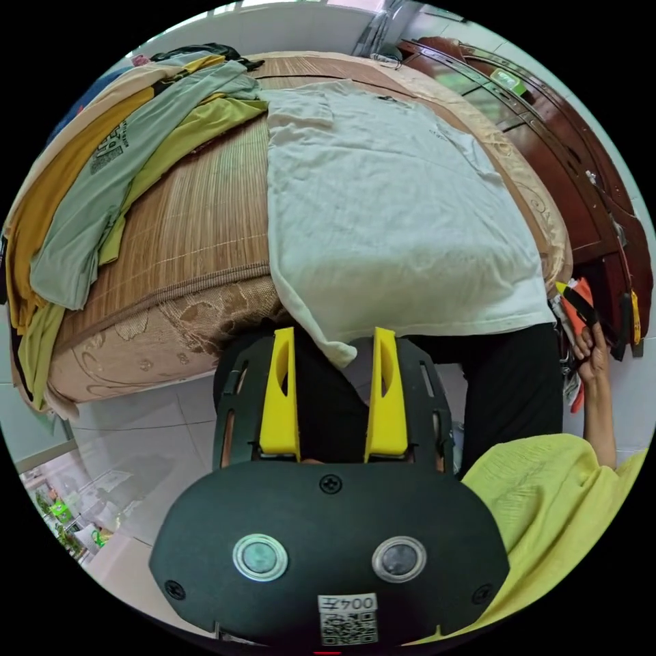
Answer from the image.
Query: Between the spot at (497, 262) and the spot at (290, 180), which is further from where the shot was taken?
(a) the spot at (497, 262) (b) the spot at (290, 180)
Result: (a)
Query: What's the straight distance from the spot at (497, 262) over to the spot at (199, 342)?
(a) 0.881 m (b) 0.611 m (c) 1.269 m
Result: (b)
Query: Quick one: the spot at (191, 267) or the spot at (269, 498), which is farther out from the camera?
(a) the spot at (191, 267) (b) the spot at (269, 498)
Result: (a)
Query: Give the depth of the spot at (425, 265) relative to the camera.
(a) 0.614 m (b) 0.284 m (c) 0.418 m
Result: (b)
Query: Using depth, how far is the spot at (211, 324) from the spot at (191, 267)?
(a) 0.086 m (b) 0.028 m (c) 0.016 m (d) 0.050 m
Result: (a)
